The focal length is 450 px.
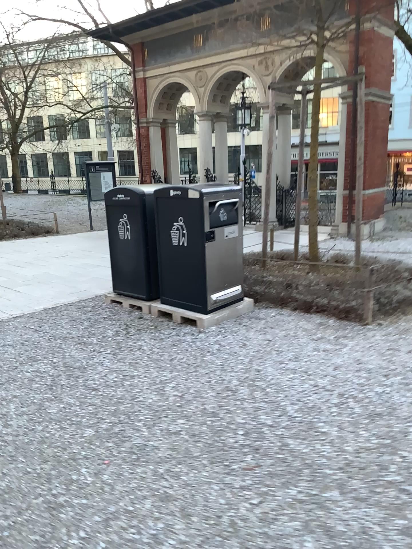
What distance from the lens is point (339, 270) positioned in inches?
192

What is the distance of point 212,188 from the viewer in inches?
173

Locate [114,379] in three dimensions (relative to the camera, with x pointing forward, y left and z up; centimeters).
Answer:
(341, 69, -83)

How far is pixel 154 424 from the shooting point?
2.79 meters

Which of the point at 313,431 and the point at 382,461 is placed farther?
the point at 313,431

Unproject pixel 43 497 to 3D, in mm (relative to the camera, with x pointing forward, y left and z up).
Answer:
(2176, 777, -1098)

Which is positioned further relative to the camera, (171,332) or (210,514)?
(171,332)

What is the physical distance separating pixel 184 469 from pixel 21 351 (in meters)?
2.21

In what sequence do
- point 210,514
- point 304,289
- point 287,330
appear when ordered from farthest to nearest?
point 304,289 → point 287,330 → point 210,514

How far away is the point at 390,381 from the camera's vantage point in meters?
3.23

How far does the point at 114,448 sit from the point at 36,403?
0.81 metres

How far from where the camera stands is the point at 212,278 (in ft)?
14.7

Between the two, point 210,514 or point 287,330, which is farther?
point 287,330

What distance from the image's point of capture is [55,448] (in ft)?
8.41

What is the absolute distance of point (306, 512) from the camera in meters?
2.01

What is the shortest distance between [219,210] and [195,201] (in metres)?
0.27

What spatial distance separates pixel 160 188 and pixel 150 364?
1.89m

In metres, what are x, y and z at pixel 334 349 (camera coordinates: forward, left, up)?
(3.83, -1.09, -0.68)

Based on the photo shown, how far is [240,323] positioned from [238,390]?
135 centimetres

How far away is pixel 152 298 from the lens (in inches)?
196

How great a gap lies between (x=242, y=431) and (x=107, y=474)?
0.81m

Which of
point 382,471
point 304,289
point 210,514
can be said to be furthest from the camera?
point 304,289

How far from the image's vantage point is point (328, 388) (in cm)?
316
